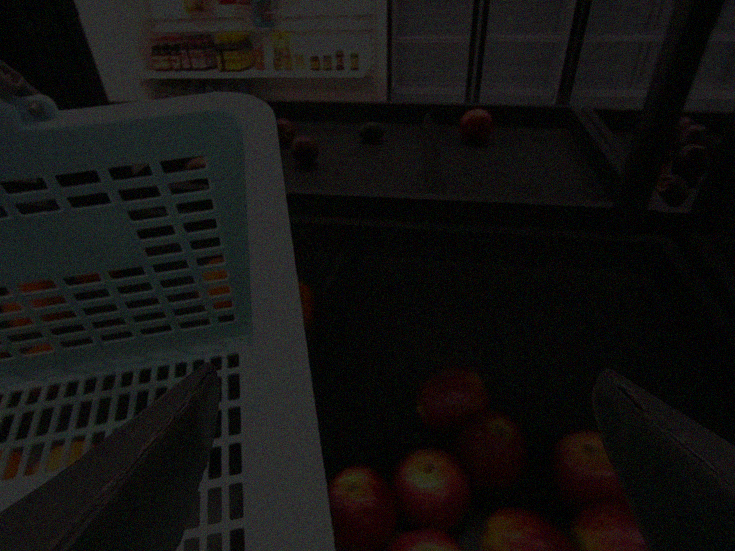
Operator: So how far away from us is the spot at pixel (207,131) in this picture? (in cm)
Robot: 26.8
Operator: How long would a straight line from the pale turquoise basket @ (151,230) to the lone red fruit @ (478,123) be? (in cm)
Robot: 108.0
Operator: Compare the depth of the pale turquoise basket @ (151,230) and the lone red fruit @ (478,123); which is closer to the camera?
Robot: pale turquoise basket
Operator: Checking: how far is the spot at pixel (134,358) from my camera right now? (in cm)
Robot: 36.3
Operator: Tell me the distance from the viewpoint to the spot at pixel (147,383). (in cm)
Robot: 35.1
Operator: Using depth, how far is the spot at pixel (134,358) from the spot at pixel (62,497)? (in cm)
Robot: 33.5
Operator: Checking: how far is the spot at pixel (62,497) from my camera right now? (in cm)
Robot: 6.3
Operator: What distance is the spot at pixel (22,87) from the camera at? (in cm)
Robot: 24.2
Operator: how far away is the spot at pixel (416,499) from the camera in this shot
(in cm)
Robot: 45.5
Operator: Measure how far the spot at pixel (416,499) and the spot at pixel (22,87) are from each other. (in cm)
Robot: 45.1
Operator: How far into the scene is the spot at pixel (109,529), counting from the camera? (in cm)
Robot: 6.5
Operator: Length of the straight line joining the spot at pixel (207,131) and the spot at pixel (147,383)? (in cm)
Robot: 20.1
